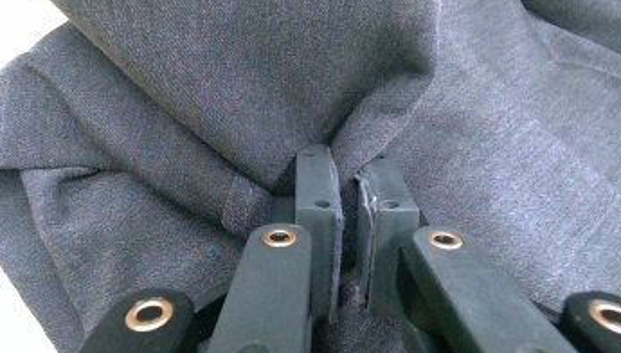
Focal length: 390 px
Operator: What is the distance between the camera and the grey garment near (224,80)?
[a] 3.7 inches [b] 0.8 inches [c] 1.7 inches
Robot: [a] 3.7 inches
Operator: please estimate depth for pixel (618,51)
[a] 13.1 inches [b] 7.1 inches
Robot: [b] 7.1 inches
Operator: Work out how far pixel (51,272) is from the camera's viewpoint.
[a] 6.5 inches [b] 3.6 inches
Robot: [b] 3.6 inches
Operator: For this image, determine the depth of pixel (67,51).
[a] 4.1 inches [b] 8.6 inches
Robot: [a] 4.1 inches
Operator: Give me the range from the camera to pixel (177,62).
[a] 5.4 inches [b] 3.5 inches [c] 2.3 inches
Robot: [b] 3.5 inches
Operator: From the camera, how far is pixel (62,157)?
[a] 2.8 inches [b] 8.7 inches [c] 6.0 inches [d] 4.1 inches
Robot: [d] 4.1 inches
